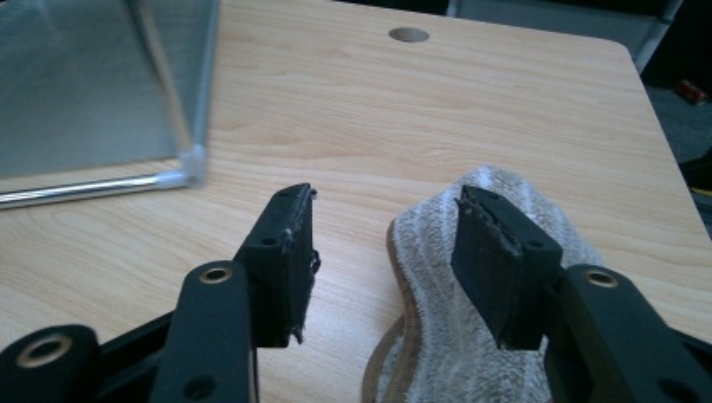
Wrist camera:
Distance of the surface at (168, 36) relative to the slipper at (429, 334)? 17.7 in
How much distance separates the camera from the surface at (153, 101)? 12.6 in
So how far away from us is the slipper at (429, 334) in this picture? 5.7 in
Looking at this photo, what's the depth of the surface at (499, 274)? 3.1 in
Please report the distance between the lens and the surface at (51, 121). 11.6 in
Can you see whether the surface at (246, 76) or the surface at (168, 36) is farther from the camera? The surface at (168, 36)
